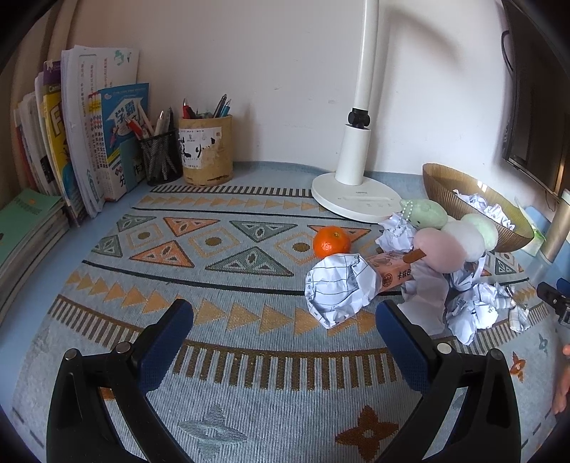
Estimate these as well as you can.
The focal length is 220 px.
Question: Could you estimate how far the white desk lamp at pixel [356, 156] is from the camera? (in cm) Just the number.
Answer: 32.2

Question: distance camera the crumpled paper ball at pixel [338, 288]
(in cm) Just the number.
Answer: 14.9

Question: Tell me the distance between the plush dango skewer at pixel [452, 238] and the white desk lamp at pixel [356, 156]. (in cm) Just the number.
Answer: 22.1

